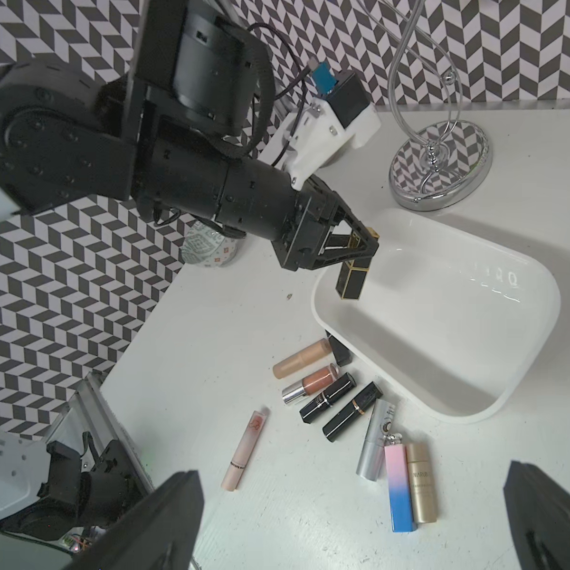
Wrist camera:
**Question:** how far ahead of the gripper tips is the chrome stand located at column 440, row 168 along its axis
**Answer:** 421mm

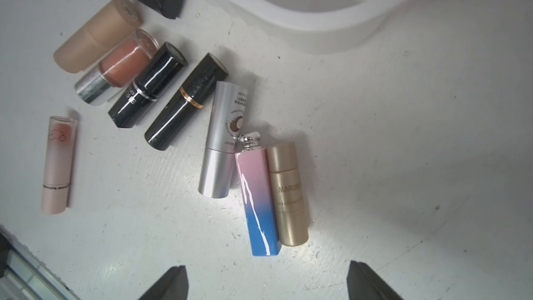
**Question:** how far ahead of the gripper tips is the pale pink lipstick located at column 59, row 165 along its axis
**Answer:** 108mm

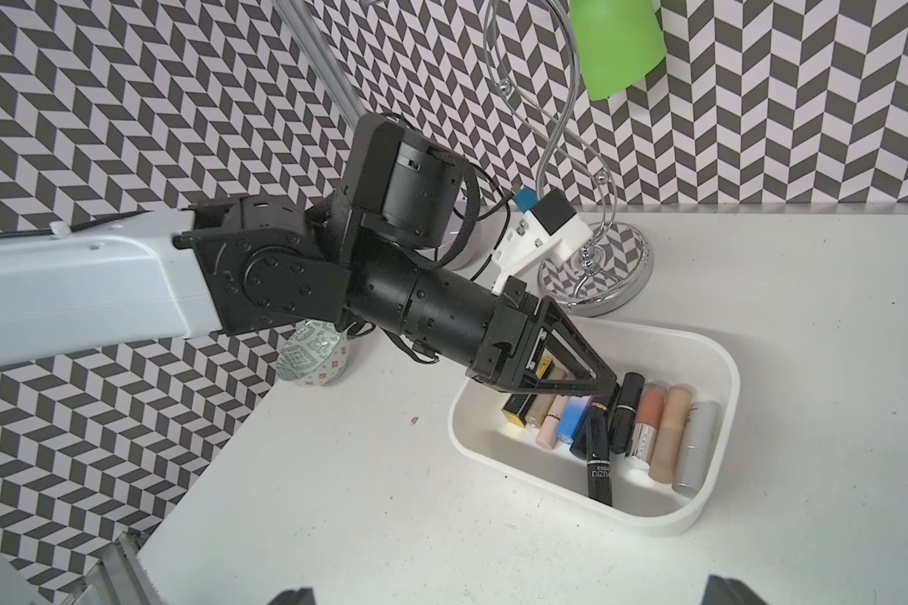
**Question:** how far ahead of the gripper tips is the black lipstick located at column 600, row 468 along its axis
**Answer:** 233mm

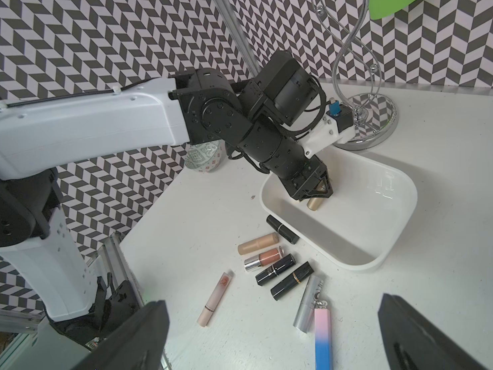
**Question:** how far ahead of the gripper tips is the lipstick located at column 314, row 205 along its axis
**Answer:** 296mm

